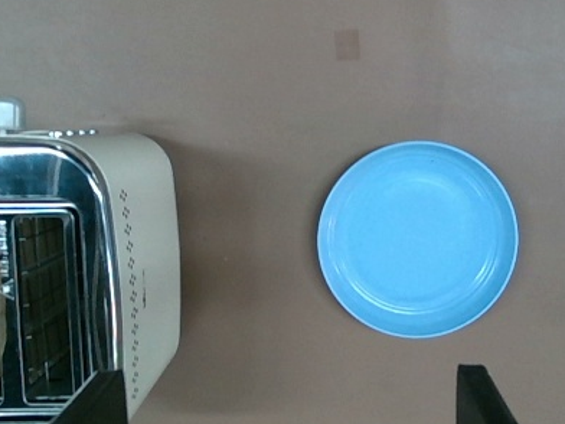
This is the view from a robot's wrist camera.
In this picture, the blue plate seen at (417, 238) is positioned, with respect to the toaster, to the right.
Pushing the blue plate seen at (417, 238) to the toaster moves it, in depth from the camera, closer
